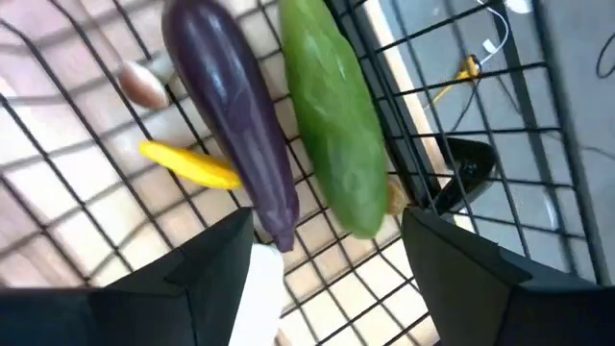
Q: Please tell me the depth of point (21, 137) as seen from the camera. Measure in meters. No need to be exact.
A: 0.17 meters
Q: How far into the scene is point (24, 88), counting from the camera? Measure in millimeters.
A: 171 millimeters
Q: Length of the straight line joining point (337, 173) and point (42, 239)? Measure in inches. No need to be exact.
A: 7 inches
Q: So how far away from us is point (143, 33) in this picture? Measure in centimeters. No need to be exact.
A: 18 centimeters
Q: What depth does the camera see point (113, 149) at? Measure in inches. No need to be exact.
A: 7 inches
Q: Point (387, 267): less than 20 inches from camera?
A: yes
